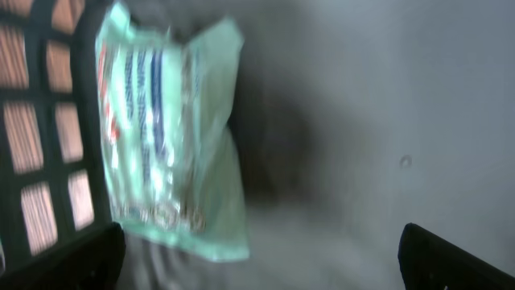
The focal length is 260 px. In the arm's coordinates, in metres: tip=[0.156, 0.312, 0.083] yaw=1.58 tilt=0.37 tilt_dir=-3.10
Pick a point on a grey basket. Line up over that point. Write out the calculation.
Grey basket: at (45, 95)
Where the gripper would land: (258, 192)
Offset right in the image ≈ -0.100 m
Offset up in the image ≈ 0.053 m
Image right, in the arm's axes = (cos(yaw), sin(yaw)) = (cos(1.58), sin(1.58)) = (-0.009, 1.000)
Image up, in the arm's axes = (-sin(yaw), cos(yaw)) = (-1.000, -0.009)
Move = offset right × image right + offset up × image up = -0.100 × (-0.009, 1.000) + 0.053 × (-1.000, -0.009) = (-0.052, -0.100) m
Goal = tip + move = (0.156, 0.312) + (-0.052, -0.100) = (0.104, 0.212) m
Distance to move = √((-0.052)² + (-0.100)²) = 0.113 m
Lined up before moving (within 0.02 m)? 0.113 ≥ 0.02, so no
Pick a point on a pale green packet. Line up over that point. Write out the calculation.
Pale green packet: at (168, 138)
Where the gripper would land: (258, 192)
Offset right in the image ≈ -0.040 m
Offset up in the image ≈ 0.034 m
Image right, in the arm's axes = (cos(yaw), sin(yaw)) = (cos(1.58), sin(1.58)) = (-0.009, 1.000)
Image up, in the arm's axes = (-sin(yaw), cos(yaw)) = (-1.000, -0.009)
Move = offset right × image right + offset up × image up = -0.040 × (-0.009, 1.000) + 0.034 × (-1.000, -0.009) = (-0.034, -0.040) m
Goal = tip + move = (0.156, 0.312) + (-0.034, -0.040) = (0.122, 0.272) m
Distance to move = √((-0.034)² + (-0.040)²) = 0.052 m
Lined up before moving (within 0.02 m)? 0.052 ≥ 0.02, so no
